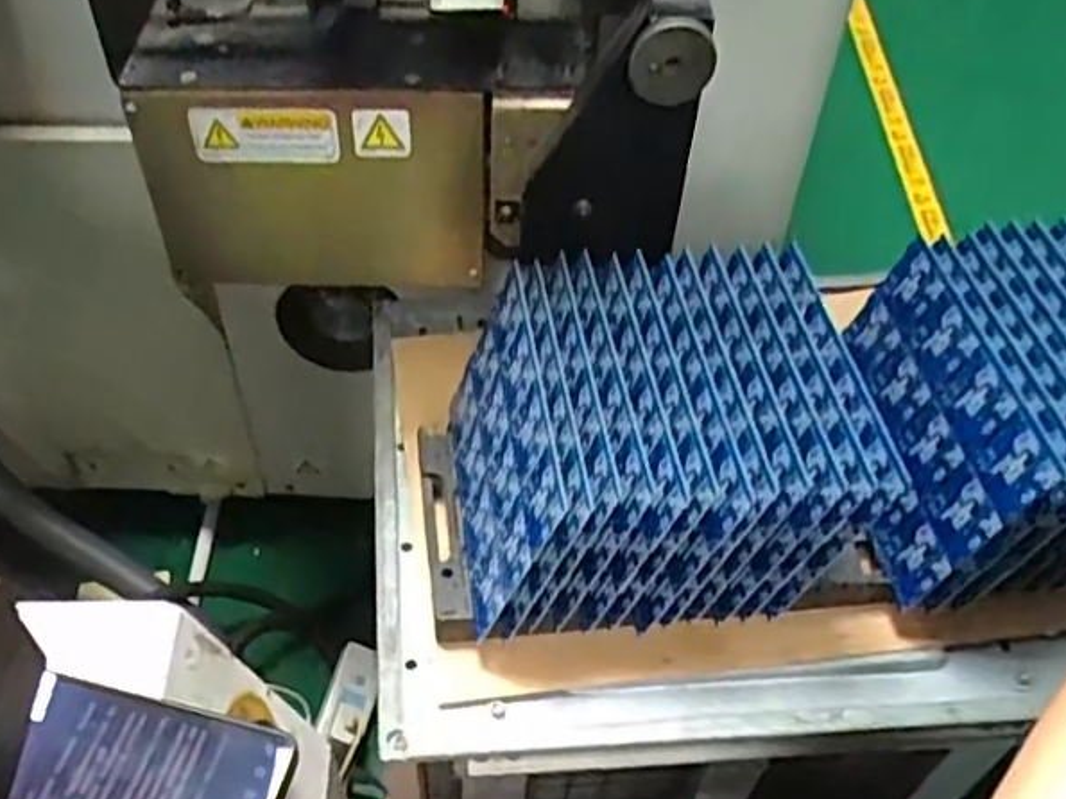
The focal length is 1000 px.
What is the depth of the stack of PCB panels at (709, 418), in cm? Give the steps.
Endpoints: (452, 458), (901, 461)
Physical size: about 26.9 cm
Apparent size = sqrt((901 - 452)^2 + (461 - 458)^2) = 449 px
Distance = focal length * physical size / apparent size = 1000 * 26.9 / 449 = 59.9 cm
